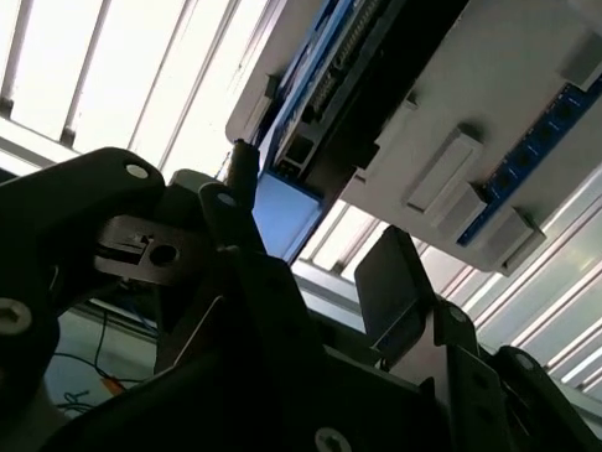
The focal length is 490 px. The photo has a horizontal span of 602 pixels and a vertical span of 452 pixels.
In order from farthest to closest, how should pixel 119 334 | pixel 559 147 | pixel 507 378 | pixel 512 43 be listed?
pixel 119 334, pixel 559 147, pixel 512 43, pixel 507 378

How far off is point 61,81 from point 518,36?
255 millimetres

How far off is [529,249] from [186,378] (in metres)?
0.279

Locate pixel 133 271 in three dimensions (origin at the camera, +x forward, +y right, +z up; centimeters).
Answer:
(10.3, -3.6, -1.0)

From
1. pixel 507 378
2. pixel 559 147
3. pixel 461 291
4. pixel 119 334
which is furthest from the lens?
pixel 119 334

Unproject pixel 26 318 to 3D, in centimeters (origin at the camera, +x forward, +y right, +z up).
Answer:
(6.5, -3.8, -1.3)

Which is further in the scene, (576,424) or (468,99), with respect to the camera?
(468,99)

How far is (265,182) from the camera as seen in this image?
14.4 centimetres

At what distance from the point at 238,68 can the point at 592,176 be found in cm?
22.6

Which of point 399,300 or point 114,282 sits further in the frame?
point 399,300

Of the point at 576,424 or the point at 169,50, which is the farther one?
the point at 169,50

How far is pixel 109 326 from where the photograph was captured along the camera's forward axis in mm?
1280

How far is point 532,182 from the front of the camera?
30.3 centimetres

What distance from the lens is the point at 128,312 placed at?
3.724ft

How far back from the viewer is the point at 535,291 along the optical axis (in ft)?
1.173

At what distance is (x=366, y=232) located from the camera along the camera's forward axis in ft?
1.093

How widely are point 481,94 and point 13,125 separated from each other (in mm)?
278

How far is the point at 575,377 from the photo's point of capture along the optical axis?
401 millimetres

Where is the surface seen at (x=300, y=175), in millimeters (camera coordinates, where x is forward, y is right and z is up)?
(145, 0, 15)

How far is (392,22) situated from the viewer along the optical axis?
124 mm

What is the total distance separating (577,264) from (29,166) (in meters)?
0.374

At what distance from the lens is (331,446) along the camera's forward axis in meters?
0.065

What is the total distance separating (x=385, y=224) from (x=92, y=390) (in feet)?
4.450
